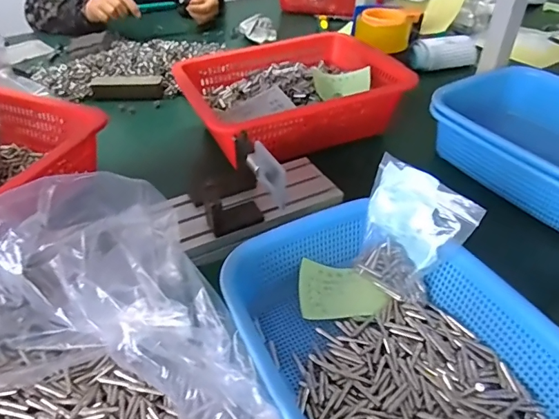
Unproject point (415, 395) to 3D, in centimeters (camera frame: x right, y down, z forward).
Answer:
(10.6, 14.6, 34.6)

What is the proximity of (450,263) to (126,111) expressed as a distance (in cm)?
56.8

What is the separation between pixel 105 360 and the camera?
1.230 ft

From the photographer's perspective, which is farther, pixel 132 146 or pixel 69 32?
pixel 69 32

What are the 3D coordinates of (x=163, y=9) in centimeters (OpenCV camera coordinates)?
(-25.6, -44.1, 97.2)

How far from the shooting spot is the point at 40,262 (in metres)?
0.313

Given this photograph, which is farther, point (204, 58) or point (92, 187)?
point (204, 58)

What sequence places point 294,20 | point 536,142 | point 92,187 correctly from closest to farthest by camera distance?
point 92,187, point 536,142, point 294,20

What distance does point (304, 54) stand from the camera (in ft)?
2.360

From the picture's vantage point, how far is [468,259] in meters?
0.390

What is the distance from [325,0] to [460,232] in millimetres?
891

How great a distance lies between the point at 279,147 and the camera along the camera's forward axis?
59.6 cm

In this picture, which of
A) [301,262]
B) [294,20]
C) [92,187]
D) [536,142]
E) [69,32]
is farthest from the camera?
[294,20]

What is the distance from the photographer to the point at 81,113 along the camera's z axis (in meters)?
0.539

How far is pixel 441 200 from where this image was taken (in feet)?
1.224

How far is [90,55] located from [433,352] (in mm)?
741

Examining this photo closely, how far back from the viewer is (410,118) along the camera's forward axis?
2.787 ft

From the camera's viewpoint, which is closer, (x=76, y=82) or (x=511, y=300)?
(x=511, y=300)

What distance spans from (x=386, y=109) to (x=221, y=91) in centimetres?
25.2

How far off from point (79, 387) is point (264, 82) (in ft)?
1.545

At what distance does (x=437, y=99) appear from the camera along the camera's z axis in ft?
1.925

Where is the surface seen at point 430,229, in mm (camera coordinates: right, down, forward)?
(132, 18, 384)

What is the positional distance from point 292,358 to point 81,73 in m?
0.636
